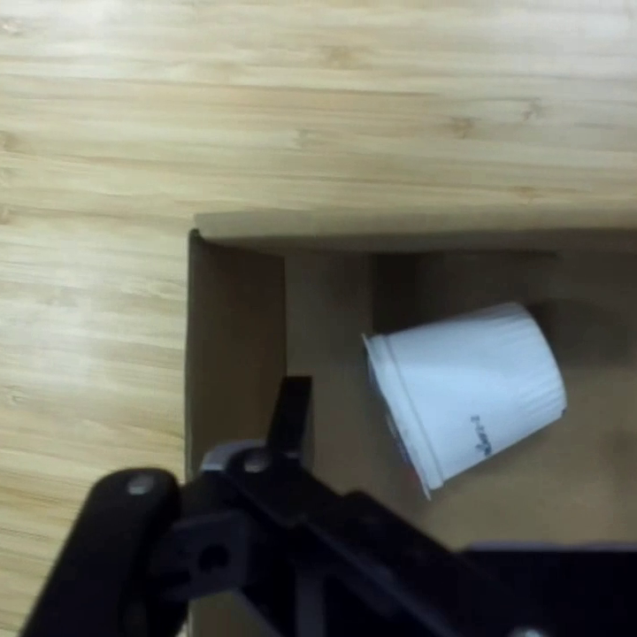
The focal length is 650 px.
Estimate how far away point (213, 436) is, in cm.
16.7
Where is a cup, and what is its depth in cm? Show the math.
Location: (474, 390)
Edges: (388, 420), (549, 347)
Size in pixels = √((549 − 388)² + (420 − 347)²) = 177 px
True size ≈ 4.7 cm
Depth = focal length × true size / size in pixels = 650 × 4.7 / 177 = 17.3 cm
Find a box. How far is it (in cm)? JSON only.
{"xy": [558, 220], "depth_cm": 13.1}
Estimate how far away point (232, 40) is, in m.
0.218
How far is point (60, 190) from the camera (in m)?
0.232
